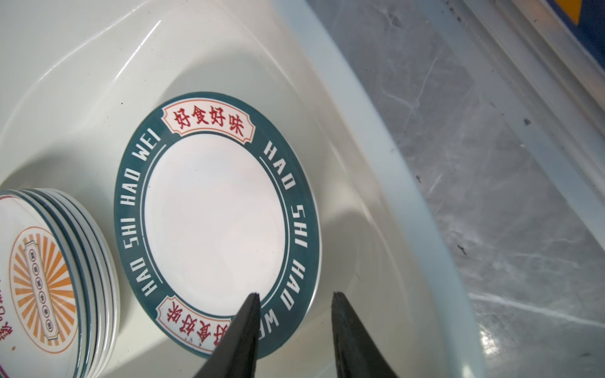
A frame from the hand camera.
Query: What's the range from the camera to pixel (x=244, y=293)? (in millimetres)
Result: Around 166 mm
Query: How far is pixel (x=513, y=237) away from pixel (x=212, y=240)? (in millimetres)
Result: Around 202 mm
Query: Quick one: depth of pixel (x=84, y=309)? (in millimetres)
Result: Around 178 mm
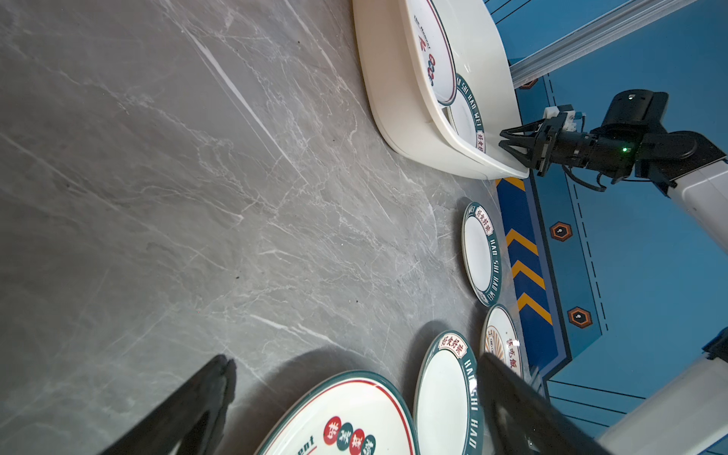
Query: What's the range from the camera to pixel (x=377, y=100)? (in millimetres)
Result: Around 301 mm
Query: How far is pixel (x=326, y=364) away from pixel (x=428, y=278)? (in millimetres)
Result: Around 194 mm
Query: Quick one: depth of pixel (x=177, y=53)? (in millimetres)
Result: Around 177 mm
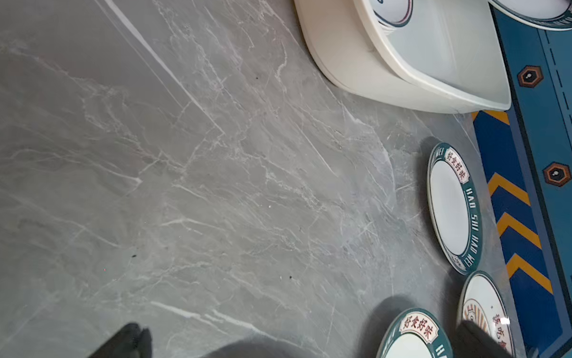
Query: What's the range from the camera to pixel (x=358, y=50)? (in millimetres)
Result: Around 270 mm
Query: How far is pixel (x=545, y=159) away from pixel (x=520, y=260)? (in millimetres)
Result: Around 207 mm
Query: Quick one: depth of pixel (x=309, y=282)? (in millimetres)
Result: Around 274 mm
